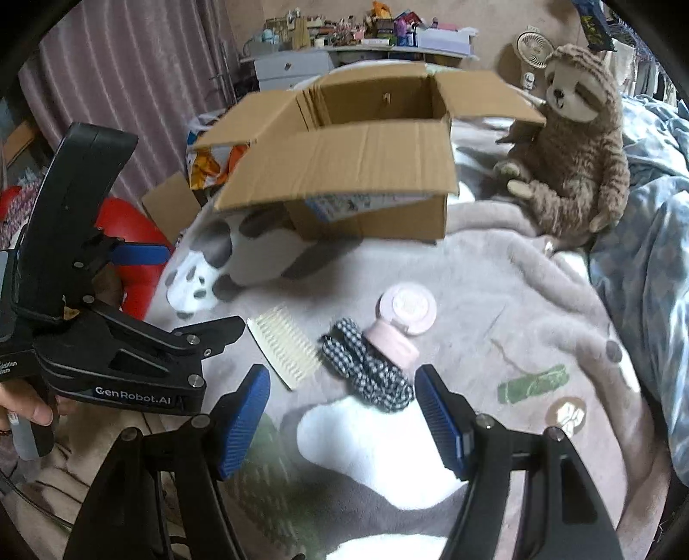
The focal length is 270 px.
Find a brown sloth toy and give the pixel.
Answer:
[577,146]

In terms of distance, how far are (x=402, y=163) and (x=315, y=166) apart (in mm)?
56

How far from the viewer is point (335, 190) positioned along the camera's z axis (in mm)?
141

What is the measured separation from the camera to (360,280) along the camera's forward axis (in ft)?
0.901

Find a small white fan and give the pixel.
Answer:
(532, 47)

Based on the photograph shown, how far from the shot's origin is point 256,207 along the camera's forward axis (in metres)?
0.358

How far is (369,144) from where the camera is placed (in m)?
0.149

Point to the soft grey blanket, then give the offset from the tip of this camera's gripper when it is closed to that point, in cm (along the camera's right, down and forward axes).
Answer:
[496, 266], offset (16.8, -7.0, 12.7)

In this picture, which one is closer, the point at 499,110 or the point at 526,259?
the point at 499,110

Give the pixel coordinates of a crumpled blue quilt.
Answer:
[646,241]

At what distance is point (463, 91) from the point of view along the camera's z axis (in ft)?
0.552

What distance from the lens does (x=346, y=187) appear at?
139 millimetres

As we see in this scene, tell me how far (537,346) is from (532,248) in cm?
12.0

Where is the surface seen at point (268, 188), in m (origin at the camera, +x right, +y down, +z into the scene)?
(-0.048, -0.071, 0.159)

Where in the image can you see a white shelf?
(388, 51)

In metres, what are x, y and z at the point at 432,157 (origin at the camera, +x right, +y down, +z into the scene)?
(0.051, -0.080, 0.130)

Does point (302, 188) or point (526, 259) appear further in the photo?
point (526, 259)

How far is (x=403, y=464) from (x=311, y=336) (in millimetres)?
145

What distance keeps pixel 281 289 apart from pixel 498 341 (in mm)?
229

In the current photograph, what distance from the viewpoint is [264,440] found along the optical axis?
20.5cm

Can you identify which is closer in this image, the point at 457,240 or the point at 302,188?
the point at 302,188

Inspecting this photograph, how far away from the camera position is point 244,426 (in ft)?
0.261
